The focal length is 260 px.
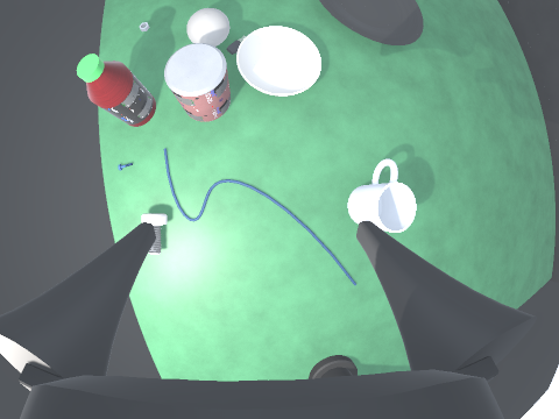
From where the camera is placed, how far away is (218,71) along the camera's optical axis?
0.830 feet

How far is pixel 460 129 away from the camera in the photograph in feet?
1.385

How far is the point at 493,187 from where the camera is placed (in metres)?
0.442

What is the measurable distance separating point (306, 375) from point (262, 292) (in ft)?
0.630

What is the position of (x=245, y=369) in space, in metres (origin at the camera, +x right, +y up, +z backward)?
(-0.057, -0.279, -0.386)

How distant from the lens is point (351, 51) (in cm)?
38.4

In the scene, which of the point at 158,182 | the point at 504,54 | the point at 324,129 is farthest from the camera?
the point at 504,54

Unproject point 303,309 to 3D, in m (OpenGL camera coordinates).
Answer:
(0.040, -0.160, -0.393)

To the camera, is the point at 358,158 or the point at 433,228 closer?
the point at 358,158

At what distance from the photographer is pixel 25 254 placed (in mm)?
951

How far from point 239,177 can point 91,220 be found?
1.075 m

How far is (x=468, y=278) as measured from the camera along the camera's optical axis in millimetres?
442

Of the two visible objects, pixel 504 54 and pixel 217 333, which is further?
pixel 504 54

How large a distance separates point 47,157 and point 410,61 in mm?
1600

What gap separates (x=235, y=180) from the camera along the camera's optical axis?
36.6 centimetres

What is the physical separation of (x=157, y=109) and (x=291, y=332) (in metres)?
0.418

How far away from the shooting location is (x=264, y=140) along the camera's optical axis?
37.3cm
